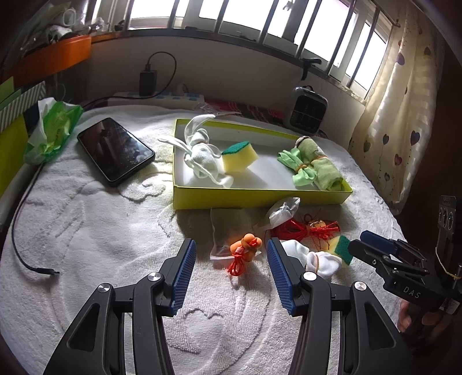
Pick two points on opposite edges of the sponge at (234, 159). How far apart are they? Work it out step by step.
True span ~ 4.6 cm
Edge pixels: (223, 166), (252, 148)
Apparent span = sqrt((252 - 223)**2 + (166 - 148)**2) = 34 px
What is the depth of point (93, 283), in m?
0.11
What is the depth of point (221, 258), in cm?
15.9
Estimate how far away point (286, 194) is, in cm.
20.1
